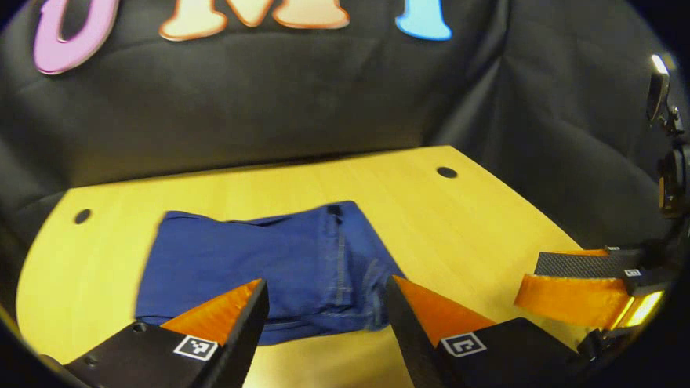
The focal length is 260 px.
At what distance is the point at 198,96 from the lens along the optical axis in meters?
0.36

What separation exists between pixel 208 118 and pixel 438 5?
0.59 metres

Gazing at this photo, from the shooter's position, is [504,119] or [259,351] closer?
[259,351]

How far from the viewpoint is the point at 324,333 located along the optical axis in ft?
0.79

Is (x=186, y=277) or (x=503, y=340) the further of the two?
(x=186, y=277)

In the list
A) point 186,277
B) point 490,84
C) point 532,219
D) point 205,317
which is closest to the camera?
point 205,317

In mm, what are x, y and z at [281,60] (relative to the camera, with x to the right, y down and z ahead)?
(-111, -271, 381)

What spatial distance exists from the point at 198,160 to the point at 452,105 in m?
0.66

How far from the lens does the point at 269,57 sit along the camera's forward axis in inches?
14.52

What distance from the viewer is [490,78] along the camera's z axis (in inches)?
24.53

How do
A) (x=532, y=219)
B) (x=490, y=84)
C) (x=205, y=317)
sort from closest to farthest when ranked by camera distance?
(x=205, y=317) → (x=532, y=219) → (x=490, y=84)

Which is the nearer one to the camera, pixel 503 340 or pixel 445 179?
pixel 503 340

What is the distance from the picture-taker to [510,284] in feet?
0.99

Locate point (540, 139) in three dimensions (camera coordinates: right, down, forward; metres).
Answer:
(0.682, -0.199, 0.654)

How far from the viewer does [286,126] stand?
47.4 cm

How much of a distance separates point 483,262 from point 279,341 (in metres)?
0.32

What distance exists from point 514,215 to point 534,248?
0.10 meters

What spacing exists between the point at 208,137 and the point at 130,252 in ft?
0.94

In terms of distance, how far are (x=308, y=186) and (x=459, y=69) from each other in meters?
0.51

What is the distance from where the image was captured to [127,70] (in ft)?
0.87

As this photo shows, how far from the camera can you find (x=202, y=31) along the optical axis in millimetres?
288

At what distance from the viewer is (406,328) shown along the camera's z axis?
0.10 m

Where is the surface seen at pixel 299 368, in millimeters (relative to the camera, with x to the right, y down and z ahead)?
(-43, 208, 200)
